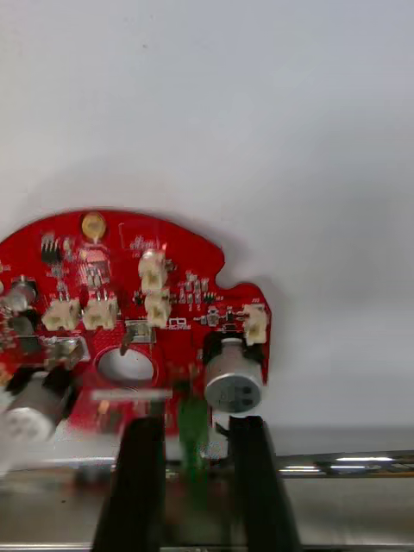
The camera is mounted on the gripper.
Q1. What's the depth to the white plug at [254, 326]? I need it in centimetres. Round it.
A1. 10

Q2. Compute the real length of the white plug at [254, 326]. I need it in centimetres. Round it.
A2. 1

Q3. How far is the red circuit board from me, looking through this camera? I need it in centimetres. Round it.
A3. 9

